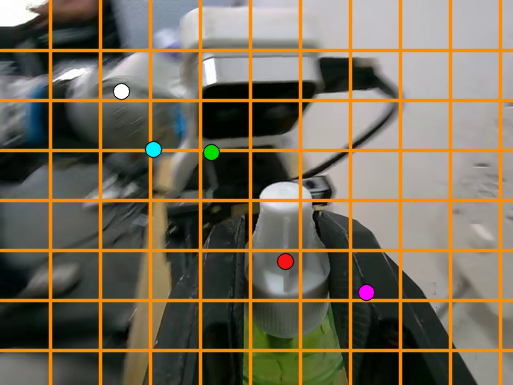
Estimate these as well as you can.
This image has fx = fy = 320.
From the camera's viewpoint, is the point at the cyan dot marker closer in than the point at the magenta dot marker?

no

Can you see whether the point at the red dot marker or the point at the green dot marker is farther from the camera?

point at the green dot marker

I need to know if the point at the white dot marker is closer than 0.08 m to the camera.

no

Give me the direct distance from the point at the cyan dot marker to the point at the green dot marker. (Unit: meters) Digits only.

0.087

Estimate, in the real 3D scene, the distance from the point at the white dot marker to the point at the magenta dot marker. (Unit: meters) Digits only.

0.187

